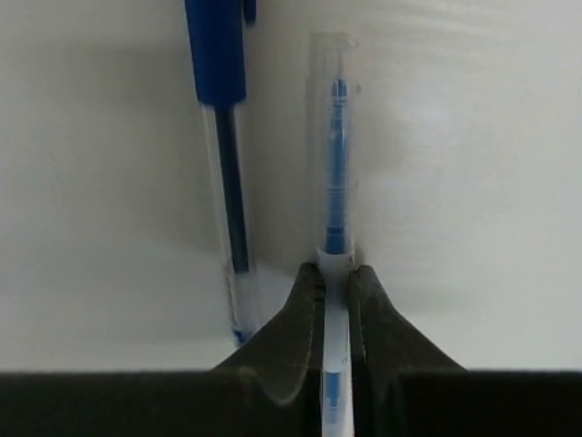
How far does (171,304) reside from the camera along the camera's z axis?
16.0 centimetres

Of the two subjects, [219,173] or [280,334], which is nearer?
[280,334]

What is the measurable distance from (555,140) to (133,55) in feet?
0.33

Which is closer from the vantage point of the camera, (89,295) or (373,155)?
(373,155)

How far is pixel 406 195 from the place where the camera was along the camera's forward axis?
0.449 ft

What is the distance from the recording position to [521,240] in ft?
0.48

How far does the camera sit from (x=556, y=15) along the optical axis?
0.11 metres

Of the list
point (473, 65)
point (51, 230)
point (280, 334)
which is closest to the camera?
point (280, 334)

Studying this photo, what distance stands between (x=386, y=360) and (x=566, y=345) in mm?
125

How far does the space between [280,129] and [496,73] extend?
0.05 meters

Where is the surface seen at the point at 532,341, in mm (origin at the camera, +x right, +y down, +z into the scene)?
(81, 41, 175)

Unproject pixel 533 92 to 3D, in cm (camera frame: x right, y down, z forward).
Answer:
(5.7, -2.9, 12.0)

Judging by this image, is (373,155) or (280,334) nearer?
(280,334)

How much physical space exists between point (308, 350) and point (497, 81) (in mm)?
75

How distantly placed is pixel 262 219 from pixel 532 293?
0.09 m

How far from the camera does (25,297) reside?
15.8cm

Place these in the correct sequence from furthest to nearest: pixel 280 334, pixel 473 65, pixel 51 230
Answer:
pixel 51 230
pixel 473 65
pixel 280 334

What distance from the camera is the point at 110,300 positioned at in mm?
159

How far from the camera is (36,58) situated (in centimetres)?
11.5

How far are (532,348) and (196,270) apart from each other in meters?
0.11

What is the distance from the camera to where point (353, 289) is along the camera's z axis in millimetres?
123

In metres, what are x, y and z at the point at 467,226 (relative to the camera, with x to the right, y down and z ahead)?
(0.048, 0.002, 0.144)

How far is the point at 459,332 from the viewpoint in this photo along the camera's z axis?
170 millimetres
